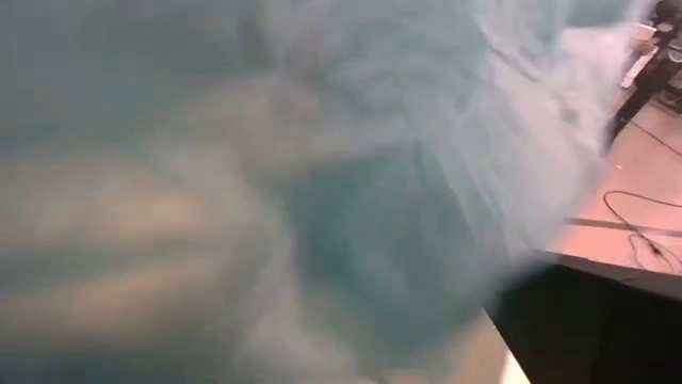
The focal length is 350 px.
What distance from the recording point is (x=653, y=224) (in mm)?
2625

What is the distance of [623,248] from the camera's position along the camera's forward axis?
7.444 ft

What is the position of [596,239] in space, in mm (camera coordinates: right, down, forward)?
(1673, 299, 2262)

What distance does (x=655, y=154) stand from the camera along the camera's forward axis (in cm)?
370.7

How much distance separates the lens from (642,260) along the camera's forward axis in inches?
87.07

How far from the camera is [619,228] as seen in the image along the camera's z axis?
8.019 ft

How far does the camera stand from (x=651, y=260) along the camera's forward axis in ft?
7.360

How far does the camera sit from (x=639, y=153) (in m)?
3.635

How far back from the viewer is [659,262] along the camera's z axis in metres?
2.243

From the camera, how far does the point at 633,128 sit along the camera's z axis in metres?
4.151
